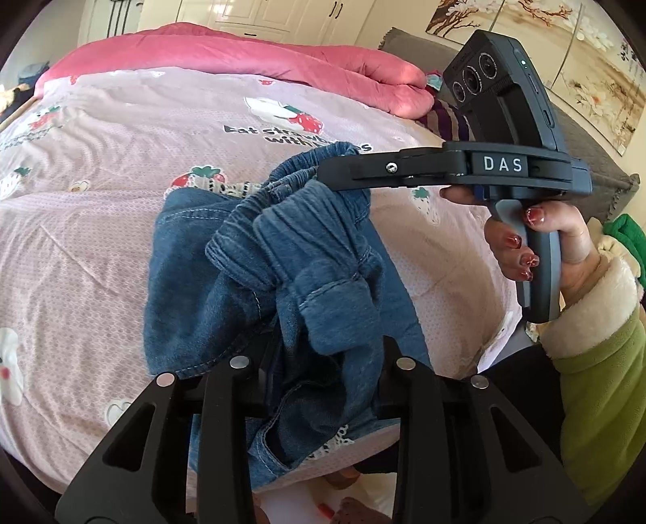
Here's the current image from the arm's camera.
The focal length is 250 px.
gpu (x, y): Not in this picture
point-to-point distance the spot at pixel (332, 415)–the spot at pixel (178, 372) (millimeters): 71
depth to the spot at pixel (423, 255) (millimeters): 257
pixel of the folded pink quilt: (250, 53)
